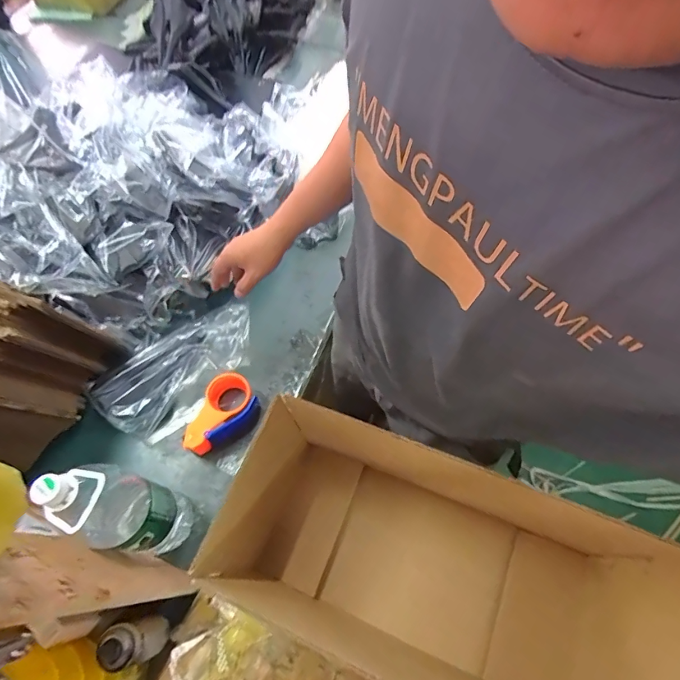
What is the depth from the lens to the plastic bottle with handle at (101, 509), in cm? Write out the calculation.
Edges: (37, 477), (183, 542)
True span across the line of sight ≈ 23.1 cm
Span in the image = √((183 - 37)² + (542 - 477)²) = 160 px
Focal length ≈ 440 px
Depth = focal length · true span / span in the image = 440 · 23.1 / 160 = 63.5 cm
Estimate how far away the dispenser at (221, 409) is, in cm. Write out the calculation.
Edges: (242, 375), (200, 456)
True span across the line of sight ≈ 17.6 cm
Span in the image = √((242 - 200)² + (456 - 375)²) = 91 px
Depth = focal length · true span / span in the image = 440 · 17.6 / 91 = 85.1 cm
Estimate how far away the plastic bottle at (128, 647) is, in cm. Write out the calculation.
Edges: (95, 654), (169, 631)
True span across the line of sight ≈ 10.6 cm
Span in the image = √((169 - 95)² + (654 - 631)²) = 77 px
Depth = focal length · true span / span in the image = 440 · 10.6 / 77 = 60.6 cm
